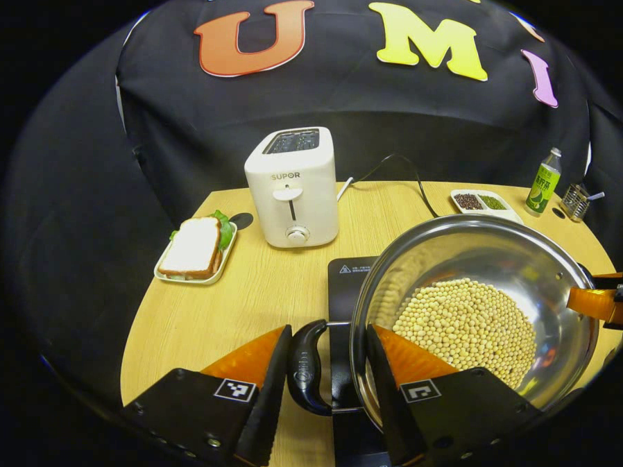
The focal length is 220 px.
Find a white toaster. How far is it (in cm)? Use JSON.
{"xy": [289, 164], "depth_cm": 23.4}
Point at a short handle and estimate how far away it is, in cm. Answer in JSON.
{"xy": [304, 362], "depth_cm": 10.9}
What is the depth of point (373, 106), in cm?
42.9
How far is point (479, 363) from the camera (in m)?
0.140
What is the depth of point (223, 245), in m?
0.293
